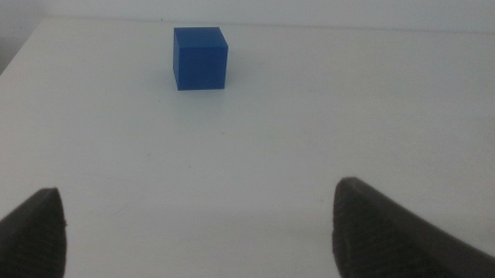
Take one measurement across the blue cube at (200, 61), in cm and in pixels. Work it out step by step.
Actual span: about 6.7 cm
Edges: (200, 27), (200, 89)
Span in pixels = 89 - 27 = 62 px
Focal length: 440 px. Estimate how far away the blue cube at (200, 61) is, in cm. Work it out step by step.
Distance from the camera = focal length * actual span / span in pixels = 440 * 6.7 / 62 = 47.5 cm
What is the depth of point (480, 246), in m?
0.304
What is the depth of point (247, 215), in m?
0.326
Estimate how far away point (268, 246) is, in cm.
30.2
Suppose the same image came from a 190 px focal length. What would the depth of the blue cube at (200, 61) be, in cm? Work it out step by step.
Distance from the camera = focal length * actual span / span in pixels = 190 * 6.7 / 62 = 20.5 cm
